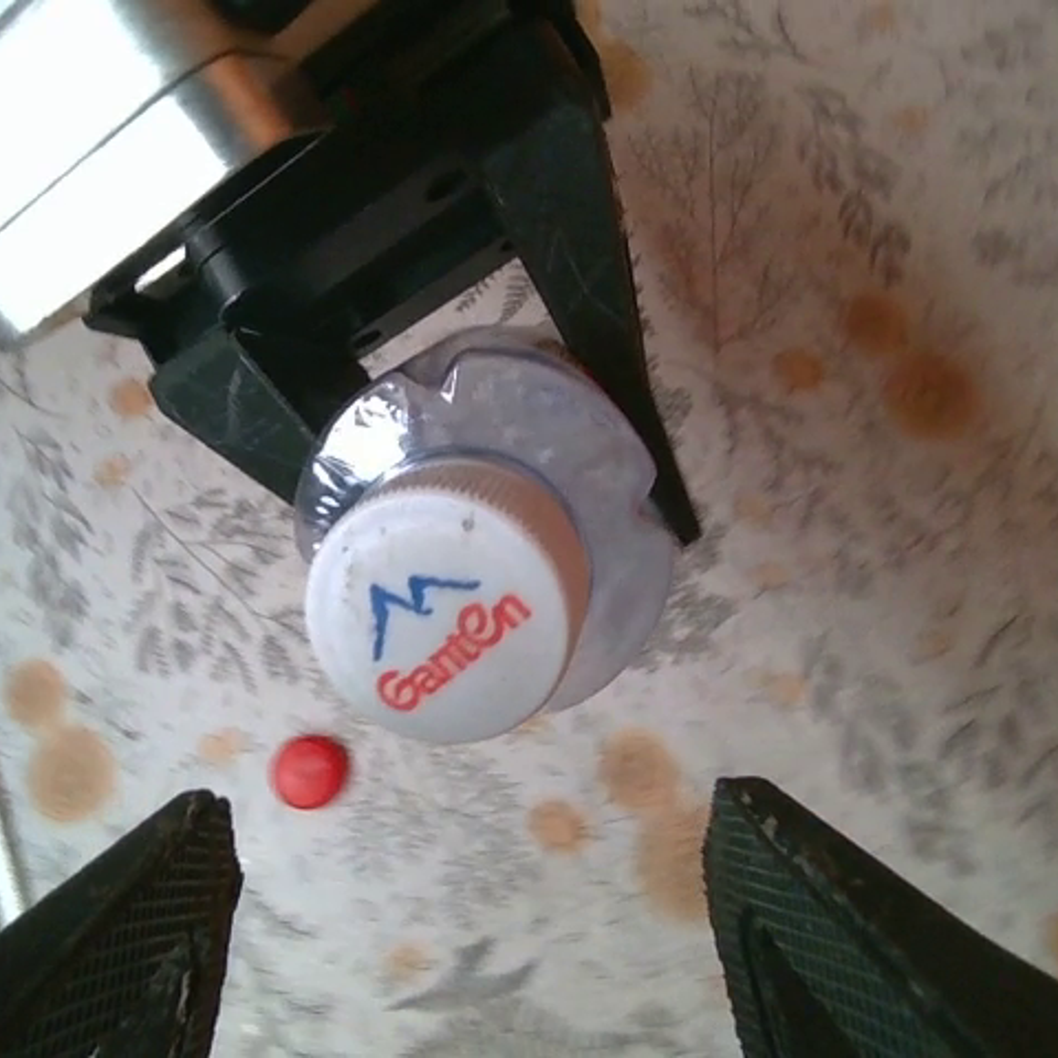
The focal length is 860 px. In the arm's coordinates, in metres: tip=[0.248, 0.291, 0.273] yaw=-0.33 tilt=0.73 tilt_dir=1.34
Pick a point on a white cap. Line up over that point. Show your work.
White cap: at (448, 607)
Going straight down, the gripper lands at: (529, 779)
Gap right in the picture ~ -0.001 m
Gap up in the picture ~ 0.023 m
Picture right, in the arm's axes = (cos(yaw), sin(yaw)) = (cos(-0.33), sin(-0.33)) = (0.946, -0.324)
Picture up, in the arm's axes = (-sin(yaw), cos(yaw)) = (0.324, 0.946)
Move = gap right * picture right + gap up * picture up = -0.001 * (0.946, -0.324) + 0.023 * (0.324, 0.946) = (0.007, 0.022) m
Target = tip + move = (0.248, 0.291) + (0.007, 0.022) = (0.255, 0.313) m
Length of the move = sqrt(0.007**2 + 0.022**2) = 0.023 m
Lined up to begin with (within 0.02 m)? 0.023 >= 0.02, so no
